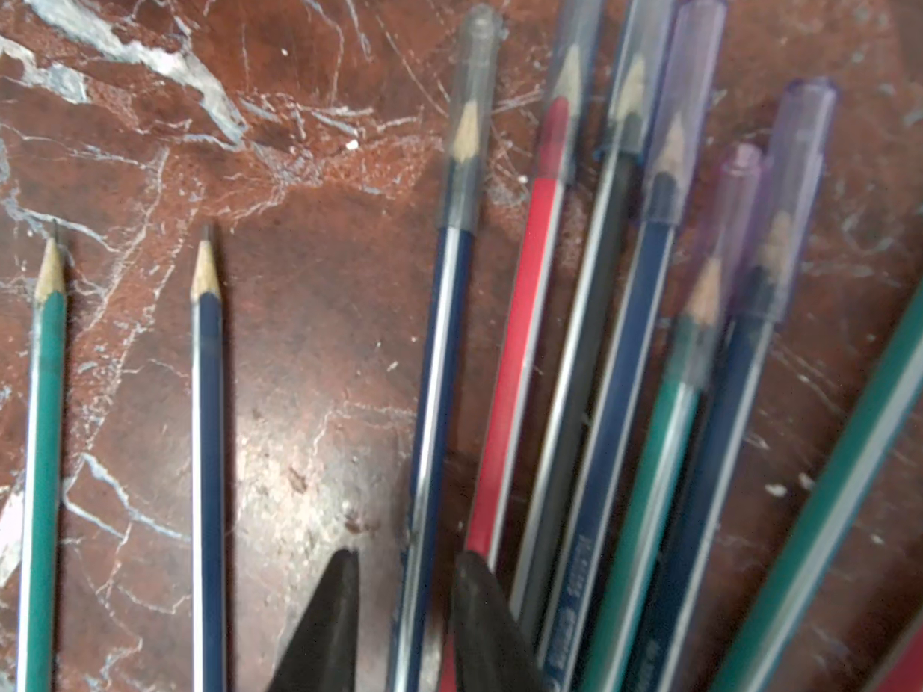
[request] sideways offset the green pencil at [779, 606] vs gripper
[meters]
[reply] 0.073 right
[request] How far up or down in the gripper frame must the TCP shift to be aligned with the green pencil at [779, 606]? [meters]
[reply] 0.008 down
